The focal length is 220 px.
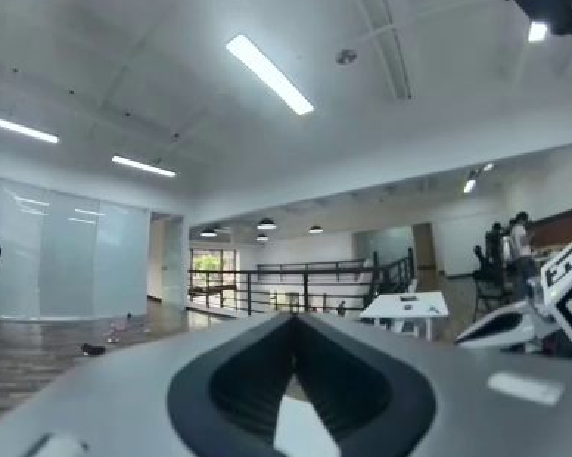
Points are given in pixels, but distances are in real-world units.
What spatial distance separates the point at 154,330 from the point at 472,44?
18.963 feet

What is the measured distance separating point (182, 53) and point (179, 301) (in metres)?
4.633

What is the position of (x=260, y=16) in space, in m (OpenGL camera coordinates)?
(-0.271, 2.111, -1.677)

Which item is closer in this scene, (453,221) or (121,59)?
(121,59)

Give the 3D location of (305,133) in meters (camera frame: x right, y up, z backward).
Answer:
(0.328, 1.570, -3.471)

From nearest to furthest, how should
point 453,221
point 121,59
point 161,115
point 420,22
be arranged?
point 420,22, point 121,59, point 161,115, point 453,221

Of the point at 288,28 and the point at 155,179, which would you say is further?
the point at 155,179

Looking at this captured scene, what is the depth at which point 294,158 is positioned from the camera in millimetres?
3574

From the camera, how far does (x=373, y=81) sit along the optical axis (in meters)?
2.529

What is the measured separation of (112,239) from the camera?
3.578 metres

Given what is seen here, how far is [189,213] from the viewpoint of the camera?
5.065m

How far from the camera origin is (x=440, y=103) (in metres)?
2.329

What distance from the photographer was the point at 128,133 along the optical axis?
309.4 centimetres

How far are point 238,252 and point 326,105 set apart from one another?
3.812 meters

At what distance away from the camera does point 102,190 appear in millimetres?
3456

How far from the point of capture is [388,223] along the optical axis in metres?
4.236

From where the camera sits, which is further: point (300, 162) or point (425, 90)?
point (300, 162)

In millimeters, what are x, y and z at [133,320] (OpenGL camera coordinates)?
(-2661, -1662, -3400)

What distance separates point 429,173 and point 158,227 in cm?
574.0

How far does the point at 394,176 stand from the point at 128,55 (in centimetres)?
367.9

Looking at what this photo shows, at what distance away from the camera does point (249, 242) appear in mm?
5518

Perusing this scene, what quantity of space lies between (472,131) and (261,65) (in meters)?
2.581

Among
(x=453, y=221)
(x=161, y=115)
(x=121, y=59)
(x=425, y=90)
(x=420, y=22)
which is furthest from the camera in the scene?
(x=453, y=221)
